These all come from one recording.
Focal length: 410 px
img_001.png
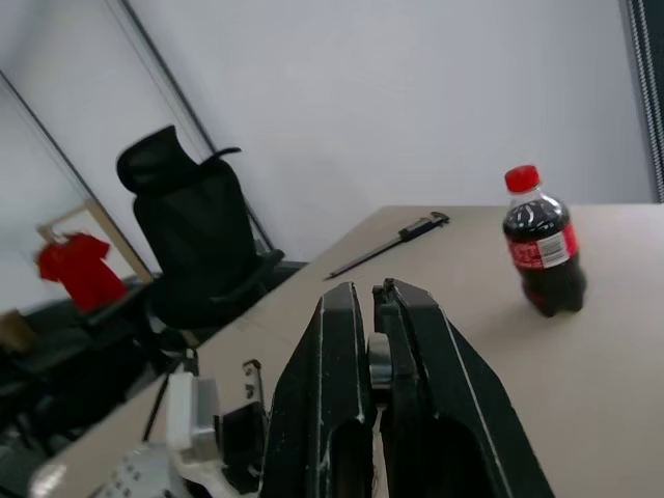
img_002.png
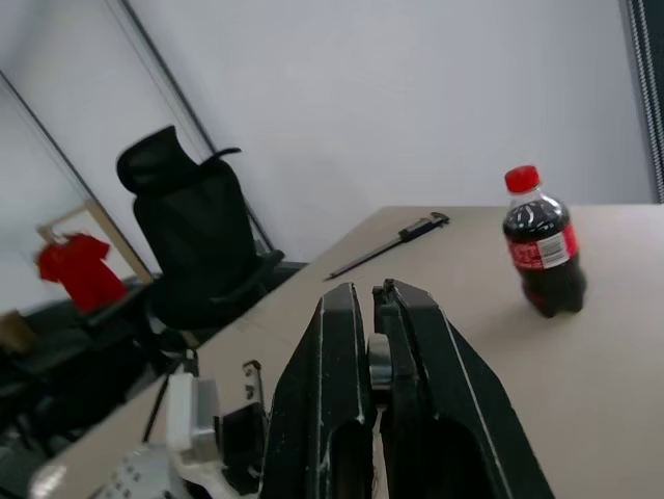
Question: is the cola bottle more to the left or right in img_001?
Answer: Right

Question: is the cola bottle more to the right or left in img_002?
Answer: Right

